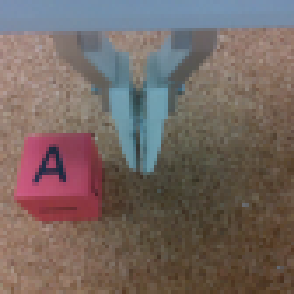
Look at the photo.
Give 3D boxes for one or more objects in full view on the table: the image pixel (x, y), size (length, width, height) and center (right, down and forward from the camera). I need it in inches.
1. red letter cube: [57, 176], [1.4, 1.3, 1.4], [-1.7, 0.7, 7.6] in

